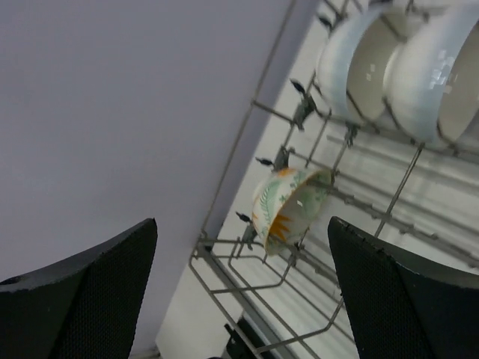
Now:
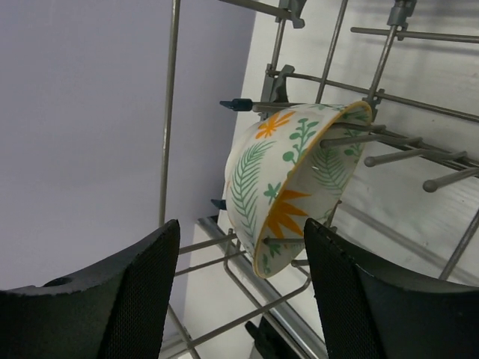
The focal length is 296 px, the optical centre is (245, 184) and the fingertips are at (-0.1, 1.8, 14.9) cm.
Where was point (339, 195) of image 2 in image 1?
[308, 224]
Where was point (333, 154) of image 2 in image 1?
[309, 199]
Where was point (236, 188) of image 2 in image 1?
[263, 197]
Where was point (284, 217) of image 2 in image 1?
[276, 229]
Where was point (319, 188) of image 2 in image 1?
[298, 217]
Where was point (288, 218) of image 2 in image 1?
[278, 230]
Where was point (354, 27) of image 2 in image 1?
[328, 135]
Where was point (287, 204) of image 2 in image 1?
[279, 223]
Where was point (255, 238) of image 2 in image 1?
[269, 226]
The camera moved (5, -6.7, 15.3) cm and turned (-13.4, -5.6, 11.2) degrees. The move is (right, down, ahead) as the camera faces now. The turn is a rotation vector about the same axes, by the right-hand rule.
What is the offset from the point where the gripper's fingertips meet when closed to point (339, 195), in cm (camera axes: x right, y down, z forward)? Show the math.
In image 1: (308, 224)
Lens distortion: small
With the camera's turn undone = (308, 224) rotated by (13.4, 5.6, -11.2) degrees = (339, 139)
Parallax in y = 139 − 195 = -56 px
Pixels from centre = 139 − 184 = -45 px
Depth = (focal length × move down − pixels from centre × move ahead) / parallax = (296 × (-6.7) − (-45) × 15.3) / (-56) = (-1983.2 − (-688.5)) / (-56) = -1294.7 / (-56) = 23.1 cm
Right of the camera = (x − centre x) × depth / focal length = (339 − 245) × 23.1 / 296 = 7.3 cm
Down from the camera = (y − centre y) × depth / focal length = (195 − 184) × 23.1 / 296 = 0.9 cm
Offset = (right, down, depth) − fingertips = (7.3, 0.9, 23.1) − (-0.1, 1.8, 14.9) = (7.4, -0.9, 8.2) cm
Would closing now pinch that exact spot? no
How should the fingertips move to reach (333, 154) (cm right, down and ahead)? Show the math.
In image 1: (309, 199)
Lens distortion: small
With the camera's turn undone = (309, 199) rotated by (13.4, 5.6, -11.2) degrees = (337, 113)
Parallax in y = 113 − 154 = -41 px
Pixels from centre = 113 − 184 = -71 px
Depth = (focal length × move down − pixels from centre × move ahead) / parallax = (296 × (-6.7) − (-71) × 15.3) / (-41) = (-1983.2 − (-1086.3)) / (-41) = -896.9 / (-41) = 21.9 cm
Right of the camera = (x − centre x) × depth / focal length = (333 − 245) × 21.9 / 296 = 6.5 cm
Down from the camera = (y − centre y) × depth / focal length = (154 − 184) × 21.9 / 296 = -2.2 cm
Offset = (right, down, depth) − fingertips = (6.5, -2.2, 21.9) − (-0.1, 1.8, 14.9) = (6.6, -4.0, 7.0) cm
Would closing now pinch that exact spot? no
